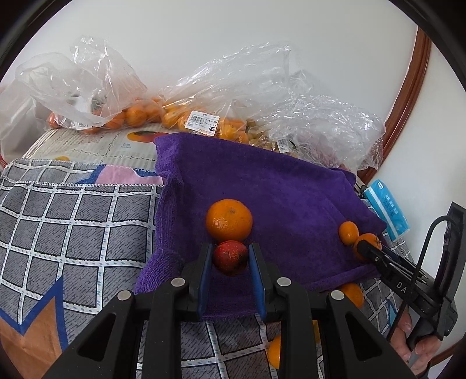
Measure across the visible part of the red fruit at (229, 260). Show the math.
Physical size ≈ 2.4 cm
Edge pixels: (227, 275), (233, 240)
Apparent size = √((233 - 227)² + (275 - 240)²) = 36 px
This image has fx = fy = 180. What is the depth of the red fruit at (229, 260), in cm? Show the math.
Distance = focal length · physical size / apparent size = 180 · 2.4 / 36 = 12.0 cm
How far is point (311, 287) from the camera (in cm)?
11.8
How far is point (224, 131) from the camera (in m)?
0.286
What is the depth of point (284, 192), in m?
0.255
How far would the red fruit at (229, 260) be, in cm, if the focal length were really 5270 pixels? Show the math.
Distance = focal length · physical size / apparent size = 5270 · 2.4 / 36 = 351.3 cm
